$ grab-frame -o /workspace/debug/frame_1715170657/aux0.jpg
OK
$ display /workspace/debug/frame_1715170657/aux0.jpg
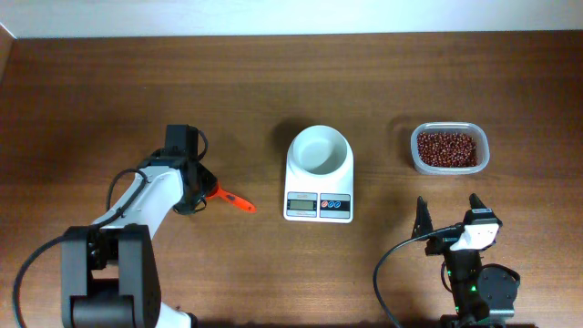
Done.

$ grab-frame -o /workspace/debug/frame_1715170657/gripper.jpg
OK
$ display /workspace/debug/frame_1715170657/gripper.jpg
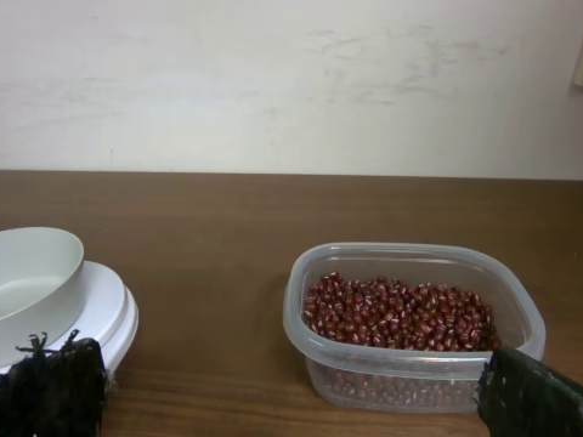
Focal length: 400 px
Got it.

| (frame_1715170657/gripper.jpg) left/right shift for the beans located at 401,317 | Right: 7.1 centimetres. |
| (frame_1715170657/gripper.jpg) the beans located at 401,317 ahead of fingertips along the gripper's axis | 15.2 centimetres. |
